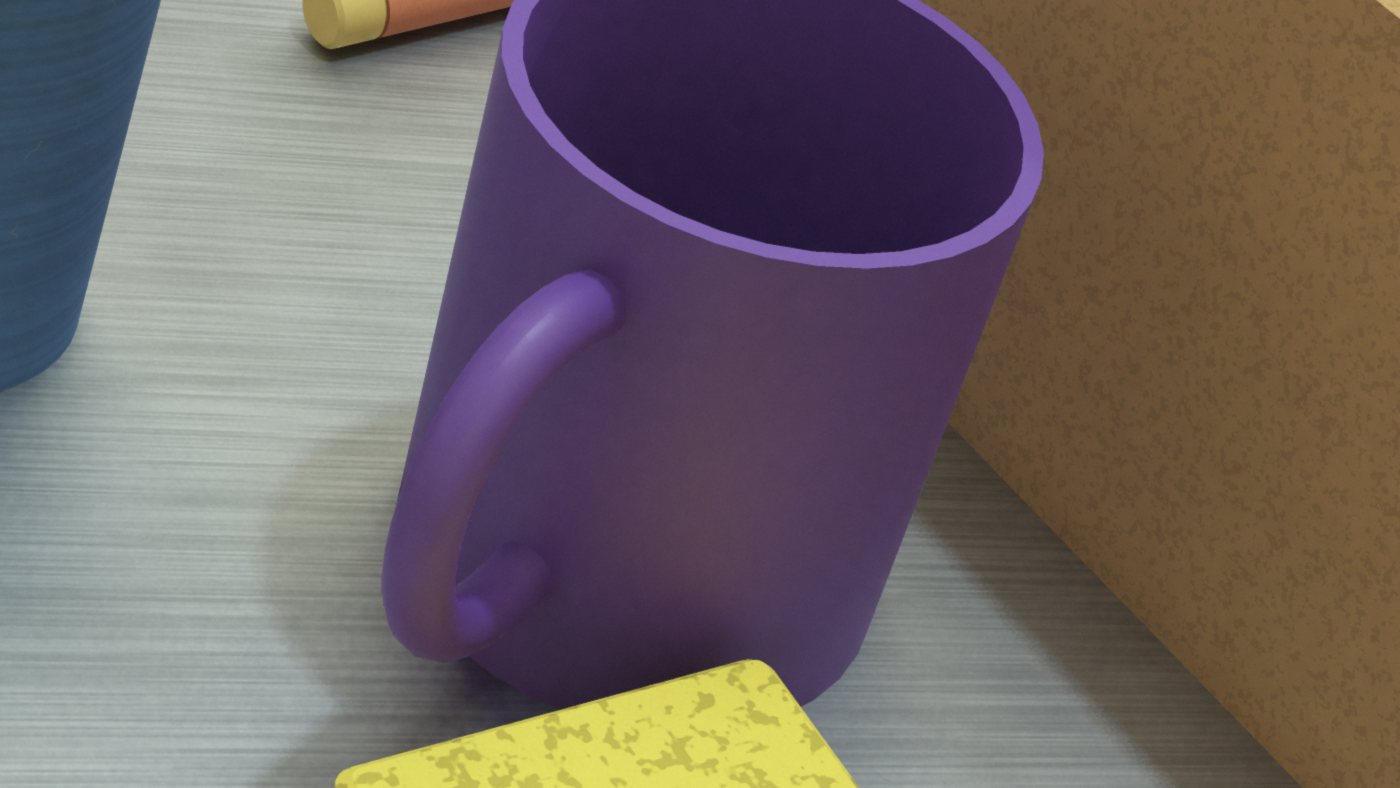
The photo places the mug at (697, 344) at a depth of 0.38 meters.
The distance from the spot at (581, 399) to the spot at (126, 150) is 0.15 meters.
In terms of distance to the camera, between the spot at (476, 309) and the spot at (126, 150) the larger belongs to the spot at (126, 150).
